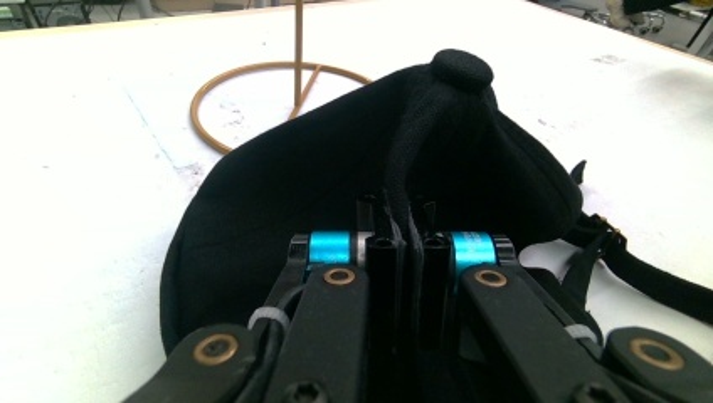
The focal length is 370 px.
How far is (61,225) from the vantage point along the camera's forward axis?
0.182 m

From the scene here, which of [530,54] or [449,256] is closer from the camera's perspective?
[449,256]

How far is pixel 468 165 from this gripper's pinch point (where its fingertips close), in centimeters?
3.7

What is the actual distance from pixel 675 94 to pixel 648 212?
0.248 m

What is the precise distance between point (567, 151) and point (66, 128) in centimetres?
36.1

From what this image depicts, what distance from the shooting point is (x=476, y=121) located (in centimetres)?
11.1

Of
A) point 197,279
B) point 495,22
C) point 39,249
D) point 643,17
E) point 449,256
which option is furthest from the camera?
point 643,17

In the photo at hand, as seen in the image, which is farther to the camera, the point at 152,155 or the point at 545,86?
the point at 545,86

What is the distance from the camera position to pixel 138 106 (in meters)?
0.270

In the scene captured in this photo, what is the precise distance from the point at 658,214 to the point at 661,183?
0.137 ft

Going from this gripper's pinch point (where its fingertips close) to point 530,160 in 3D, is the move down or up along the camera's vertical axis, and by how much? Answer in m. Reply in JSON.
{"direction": "up", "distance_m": 0.023}

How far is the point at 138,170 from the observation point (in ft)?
0.717

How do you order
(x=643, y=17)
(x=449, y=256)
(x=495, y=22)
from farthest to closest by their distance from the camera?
(x=643, y=17) → (x=495, y=22) → (x=449, y=256)

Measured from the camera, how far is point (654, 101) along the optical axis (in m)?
0.374

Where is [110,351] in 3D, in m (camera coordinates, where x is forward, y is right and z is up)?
(0.140, -0.096, -0.059)

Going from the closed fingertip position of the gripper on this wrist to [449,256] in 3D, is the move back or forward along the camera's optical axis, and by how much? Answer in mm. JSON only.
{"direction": "back", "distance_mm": 30}

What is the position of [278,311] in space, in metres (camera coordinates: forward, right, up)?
(0.068, -0.015, -0.021)

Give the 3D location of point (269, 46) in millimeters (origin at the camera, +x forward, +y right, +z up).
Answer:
(377, -90, 161)

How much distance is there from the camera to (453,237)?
0.286ft

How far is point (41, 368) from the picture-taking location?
0.440 feet

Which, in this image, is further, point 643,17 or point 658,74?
point 643,17

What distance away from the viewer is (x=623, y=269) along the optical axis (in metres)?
0.193

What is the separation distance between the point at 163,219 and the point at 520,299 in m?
0.183

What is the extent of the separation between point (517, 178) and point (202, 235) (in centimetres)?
12.7

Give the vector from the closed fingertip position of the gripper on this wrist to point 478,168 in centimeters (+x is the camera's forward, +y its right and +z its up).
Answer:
(1.4, 3.3, 1.9)

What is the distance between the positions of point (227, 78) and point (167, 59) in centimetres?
7.2

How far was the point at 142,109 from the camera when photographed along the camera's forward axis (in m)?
0.266
